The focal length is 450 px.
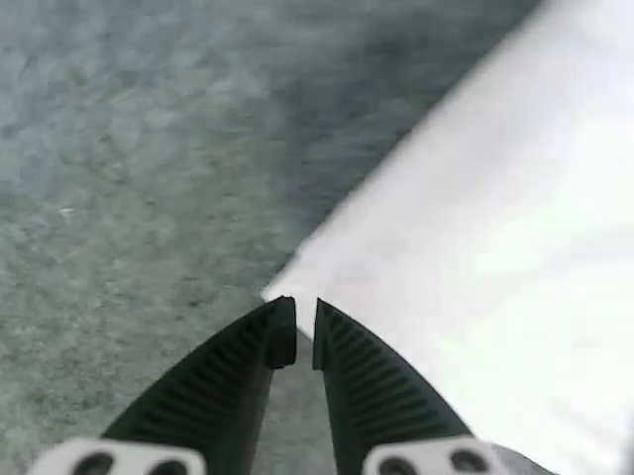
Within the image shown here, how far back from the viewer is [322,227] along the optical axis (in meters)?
0.15

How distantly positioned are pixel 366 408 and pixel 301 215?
7.7 centimetres

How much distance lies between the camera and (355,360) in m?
0.11

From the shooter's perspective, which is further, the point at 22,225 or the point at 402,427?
the point at 22,225

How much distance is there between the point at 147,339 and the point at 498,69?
0.15 m

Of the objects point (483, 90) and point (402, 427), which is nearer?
point (402, 427)

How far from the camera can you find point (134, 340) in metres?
0.16

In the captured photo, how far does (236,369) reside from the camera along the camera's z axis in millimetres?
101

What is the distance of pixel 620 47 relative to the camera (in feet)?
0.42

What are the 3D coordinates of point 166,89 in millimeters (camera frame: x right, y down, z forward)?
(-49, -46, 139)

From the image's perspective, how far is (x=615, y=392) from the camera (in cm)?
15.9

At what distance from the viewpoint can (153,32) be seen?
13.4 centimetres

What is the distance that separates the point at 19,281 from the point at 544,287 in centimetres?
17.9

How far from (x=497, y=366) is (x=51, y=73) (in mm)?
173

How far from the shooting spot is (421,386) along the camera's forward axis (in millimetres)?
96

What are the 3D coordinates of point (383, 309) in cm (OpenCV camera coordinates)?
(1.9, 2.4, 15.1)

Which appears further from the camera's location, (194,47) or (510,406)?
(510,406)

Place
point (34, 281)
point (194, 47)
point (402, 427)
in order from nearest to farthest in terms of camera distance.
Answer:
point (402, 427) → point (194, 47) → point (34, 281)

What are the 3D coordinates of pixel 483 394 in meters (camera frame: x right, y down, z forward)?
(0.055, 0.055, 0.158)

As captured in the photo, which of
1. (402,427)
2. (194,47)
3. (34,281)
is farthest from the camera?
(34,281)

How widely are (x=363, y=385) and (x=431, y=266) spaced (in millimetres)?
61

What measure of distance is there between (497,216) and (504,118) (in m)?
0.03

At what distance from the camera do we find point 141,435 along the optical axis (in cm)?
8.0
